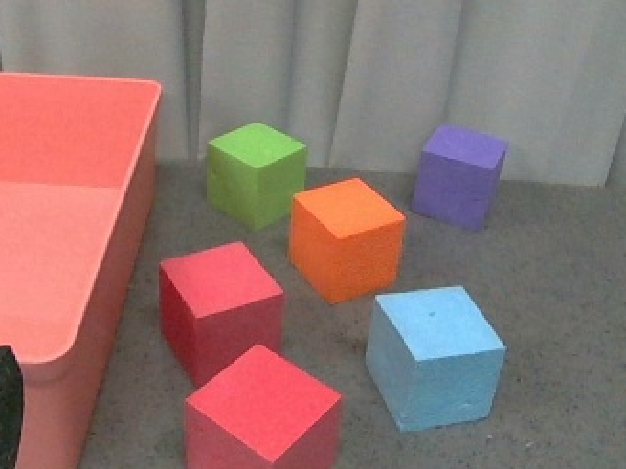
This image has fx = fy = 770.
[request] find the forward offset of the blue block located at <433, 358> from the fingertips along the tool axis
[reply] 26.1 centimetres
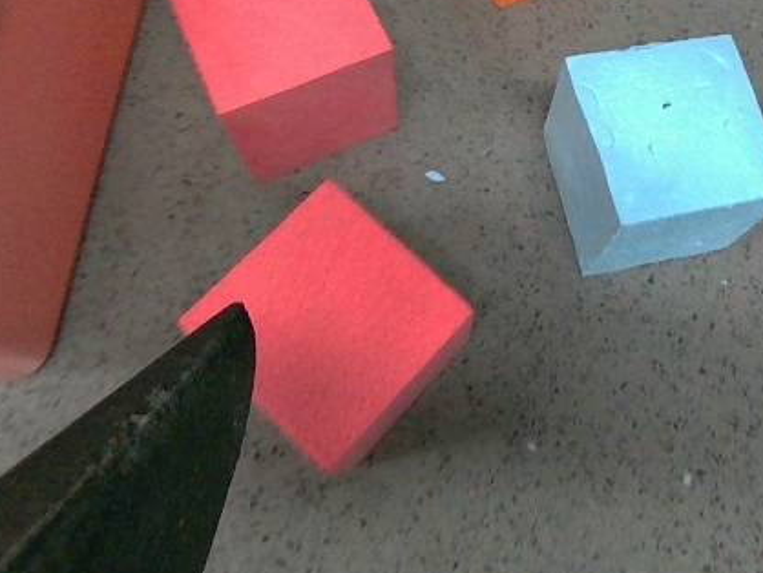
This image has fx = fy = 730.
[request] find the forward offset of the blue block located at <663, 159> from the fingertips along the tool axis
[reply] 12.3 centimetres
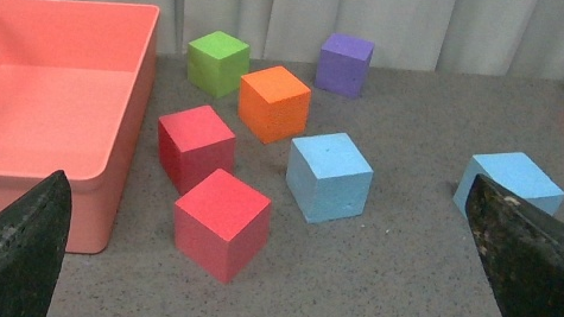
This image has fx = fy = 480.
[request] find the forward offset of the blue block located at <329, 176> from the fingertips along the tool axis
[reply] 26.3 centimetres
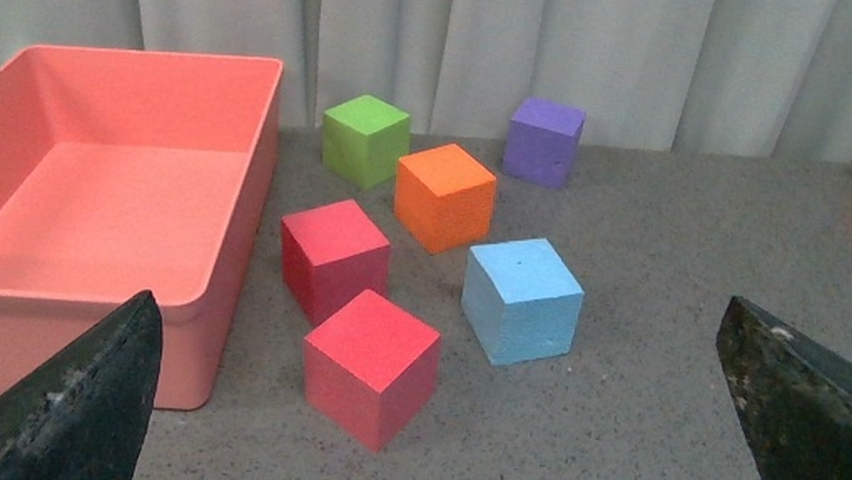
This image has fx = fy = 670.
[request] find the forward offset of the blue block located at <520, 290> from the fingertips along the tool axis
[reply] 27.1 centimetres
